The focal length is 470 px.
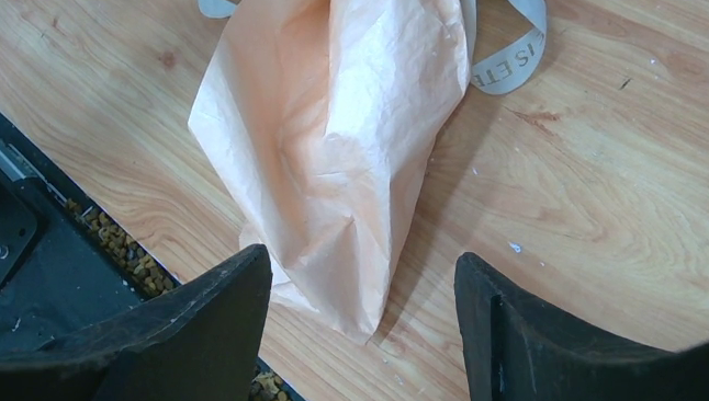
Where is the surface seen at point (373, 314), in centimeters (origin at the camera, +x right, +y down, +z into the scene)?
(1.0, 6.0, 24.5)

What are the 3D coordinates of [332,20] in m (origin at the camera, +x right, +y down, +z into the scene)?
(-0.011, -0.087, 0.228)

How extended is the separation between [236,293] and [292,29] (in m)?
0.162

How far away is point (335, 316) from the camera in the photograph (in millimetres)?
243

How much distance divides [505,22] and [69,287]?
34.0 centimetres

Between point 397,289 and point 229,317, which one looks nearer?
point 229,317

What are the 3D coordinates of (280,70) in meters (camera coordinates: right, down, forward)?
(-0.037, -0.065, 0.238)

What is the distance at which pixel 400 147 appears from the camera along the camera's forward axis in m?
0.218

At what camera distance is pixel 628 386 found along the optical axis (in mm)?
44

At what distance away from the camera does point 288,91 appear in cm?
24.3

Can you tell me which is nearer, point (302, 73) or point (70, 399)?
point (70, 399)

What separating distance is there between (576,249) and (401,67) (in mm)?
126

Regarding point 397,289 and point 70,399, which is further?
point 397,289

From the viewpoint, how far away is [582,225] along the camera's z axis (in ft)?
0.763

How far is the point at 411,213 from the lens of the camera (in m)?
0.247

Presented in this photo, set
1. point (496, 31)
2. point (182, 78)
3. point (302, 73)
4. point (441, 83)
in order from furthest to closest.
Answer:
point (182, 78) > point (496, 31) > point (302, 73) > point (441, 83)

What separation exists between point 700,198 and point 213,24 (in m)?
0.320

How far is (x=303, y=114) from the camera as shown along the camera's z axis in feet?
0.798

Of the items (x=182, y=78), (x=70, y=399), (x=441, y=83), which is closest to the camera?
(x=70, y=399)

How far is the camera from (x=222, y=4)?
0.333 metres

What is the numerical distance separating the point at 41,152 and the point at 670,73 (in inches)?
17.31

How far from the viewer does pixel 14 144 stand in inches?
15.64

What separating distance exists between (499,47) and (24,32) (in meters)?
0.397
